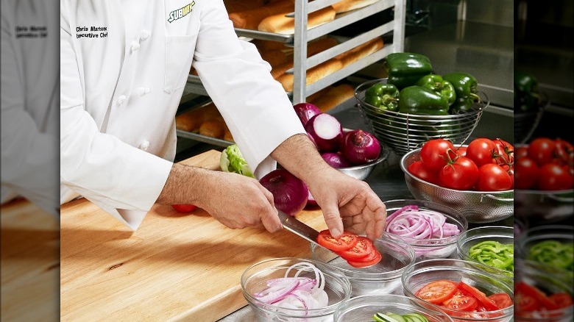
Which object has the greater depth, the point at 157,23 or the glass bowl of green pepper slice at pixel 489,247? -> point at 157,23
Give me the range from the camera to the bread loaf at pixel 290,22. I need it in m. -> 2.70
For this image, determine the depth of the metal colander at pixel 415,124. I need it in m. -> 2.20
Can you tell how far the glass bowl of sliced red onion at pixel 425,227 is from the camera? I need it in m. -> 1.84
From the camera, how far is the green bell pepper at pixel 406,68? I need it in m. -> 2.45
